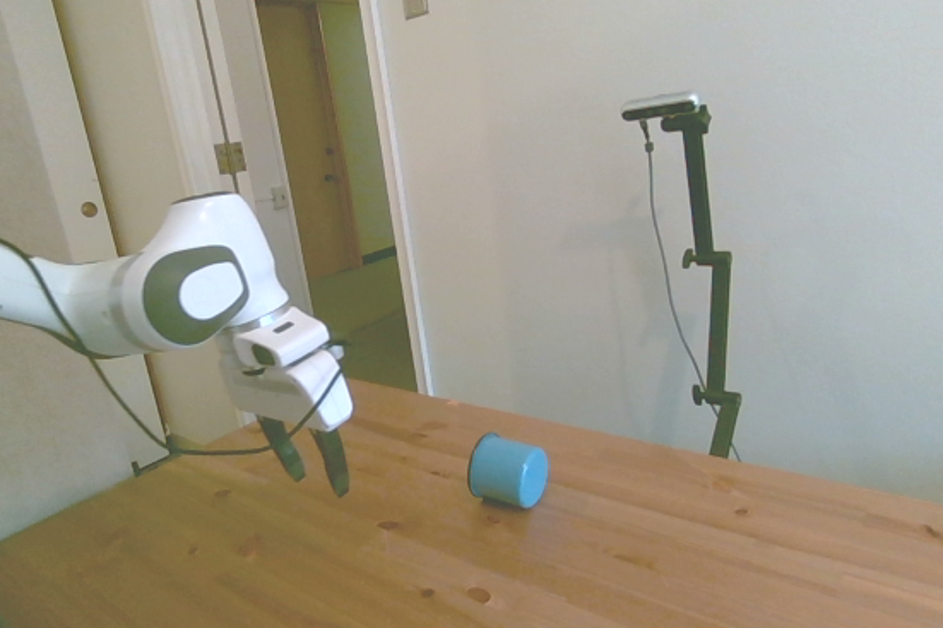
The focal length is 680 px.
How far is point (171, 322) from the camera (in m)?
0.592
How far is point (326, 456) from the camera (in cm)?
72.7
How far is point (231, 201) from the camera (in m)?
0.673
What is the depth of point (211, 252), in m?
0.629
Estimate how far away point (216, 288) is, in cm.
62.3
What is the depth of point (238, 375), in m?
0.779
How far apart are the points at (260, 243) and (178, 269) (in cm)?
10.9
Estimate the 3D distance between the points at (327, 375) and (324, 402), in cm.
2.7
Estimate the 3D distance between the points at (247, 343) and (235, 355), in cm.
2.7
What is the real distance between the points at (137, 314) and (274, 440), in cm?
26.8
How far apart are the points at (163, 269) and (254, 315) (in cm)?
11.5
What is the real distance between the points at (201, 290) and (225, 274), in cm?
3.0
